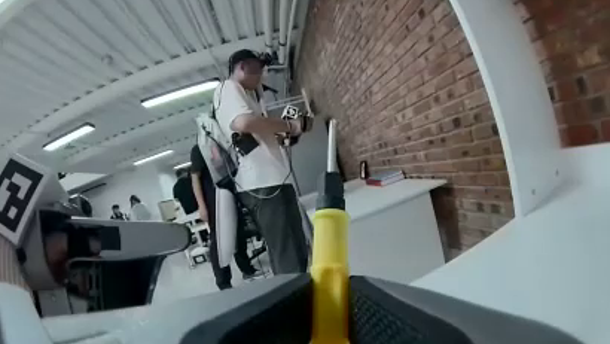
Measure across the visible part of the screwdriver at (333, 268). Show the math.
True size: about 1.8 cm
Endpoints: (311, 268), (348, 268)
Size in pixels = 348 - 311 = 37 px
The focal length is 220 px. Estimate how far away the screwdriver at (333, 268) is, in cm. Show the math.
Depth = focal length * true size / size in pixels = 220 * 1.8 / 37 = 10.7 cm
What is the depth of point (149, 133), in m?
3.774
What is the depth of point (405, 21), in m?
0.883
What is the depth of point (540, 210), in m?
0.352
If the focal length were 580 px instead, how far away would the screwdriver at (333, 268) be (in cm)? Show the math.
Depth = focal length * true size / size in pixels = 580 * 1.8 / 37 = 28.2 cm
